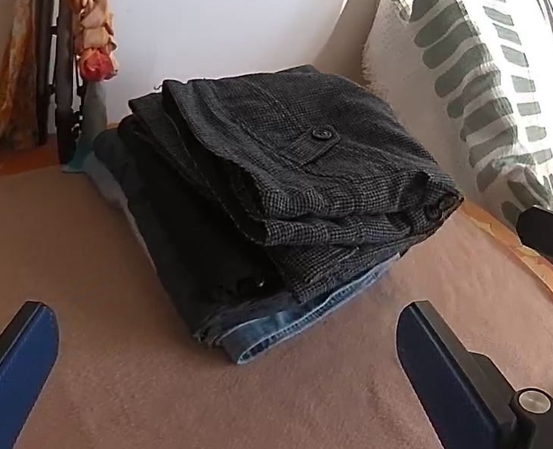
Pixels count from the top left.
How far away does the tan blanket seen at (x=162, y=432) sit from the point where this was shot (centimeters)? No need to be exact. 29 cm
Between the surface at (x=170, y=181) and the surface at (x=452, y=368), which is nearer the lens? the surface at (x=452, y=368)
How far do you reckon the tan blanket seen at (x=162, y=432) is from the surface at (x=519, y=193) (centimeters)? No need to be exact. 58 cm
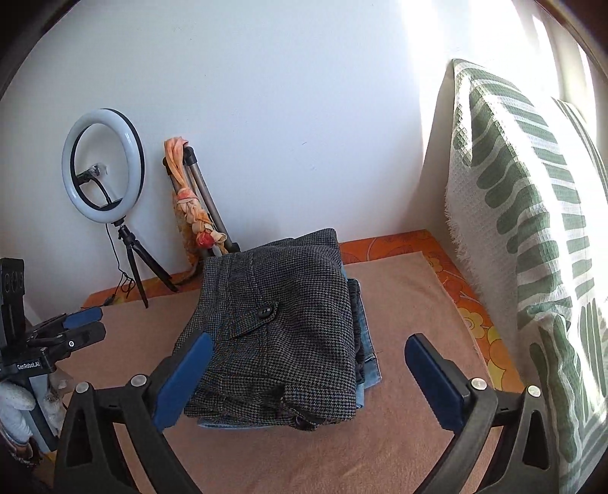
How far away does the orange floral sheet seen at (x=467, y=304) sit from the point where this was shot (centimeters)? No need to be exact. 37 cm
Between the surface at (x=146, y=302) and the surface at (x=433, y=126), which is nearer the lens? the surface at (x=433, y=126)
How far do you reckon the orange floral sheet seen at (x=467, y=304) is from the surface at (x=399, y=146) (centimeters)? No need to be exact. 37 cm
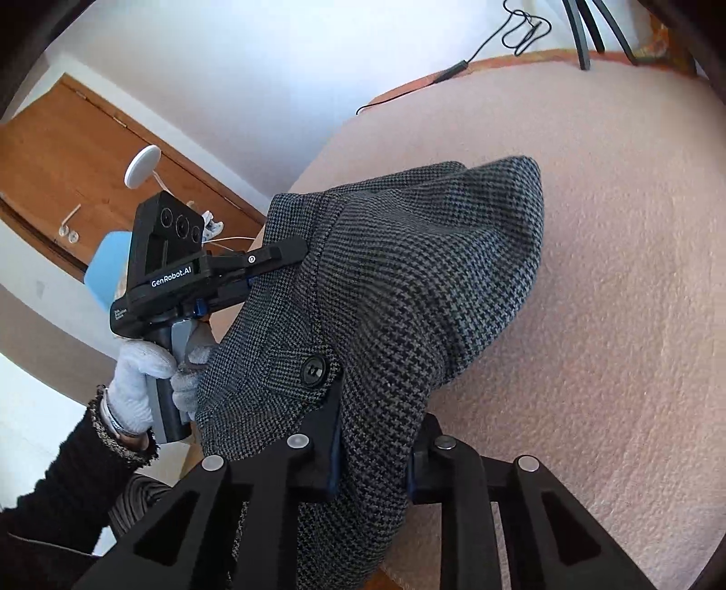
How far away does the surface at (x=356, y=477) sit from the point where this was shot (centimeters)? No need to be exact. 8 cm
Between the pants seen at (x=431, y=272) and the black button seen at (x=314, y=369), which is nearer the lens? the pants
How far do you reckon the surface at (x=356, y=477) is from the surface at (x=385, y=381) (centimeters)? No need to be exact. 3 cm
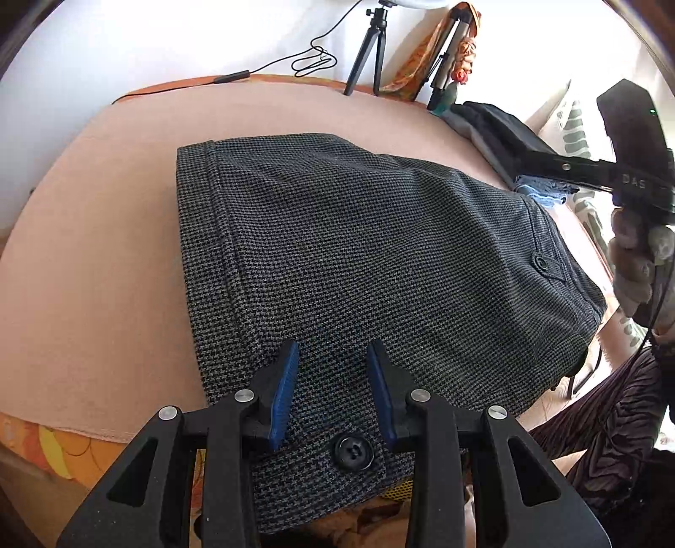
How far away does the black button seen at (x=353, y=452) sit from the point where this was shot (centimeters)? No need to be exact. 9 cm
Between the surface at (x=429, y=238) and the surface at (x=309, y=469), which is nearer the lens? the surface at (x=309, y=469)
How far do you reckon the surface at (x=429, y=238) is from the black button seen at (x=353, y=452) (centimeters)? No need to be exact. 13 cm
